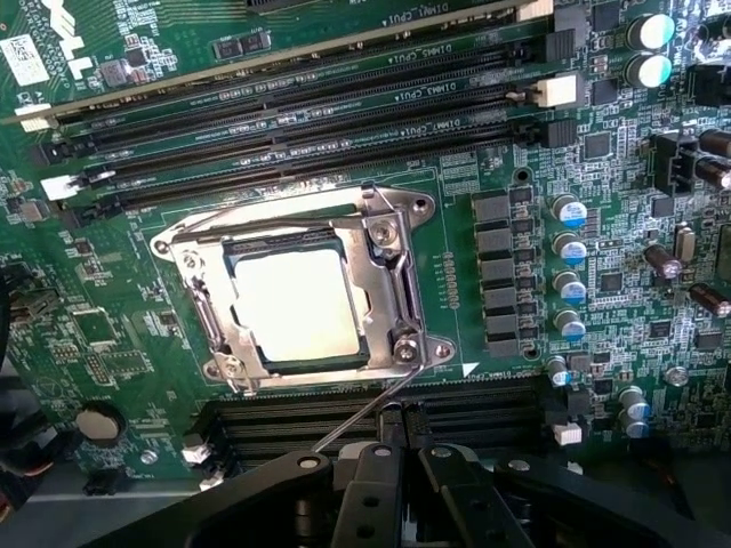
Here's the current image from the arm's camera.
The cpu located at (296, 307) lies at roughly 158 mm from the camera.
The cpu located at (296, 307) lies at a distance from the point at (155, 484) of about 136 mm.
Between the point at (25, 187) and the point at (155, 484), the lens is nearest to the point at (25, 187).
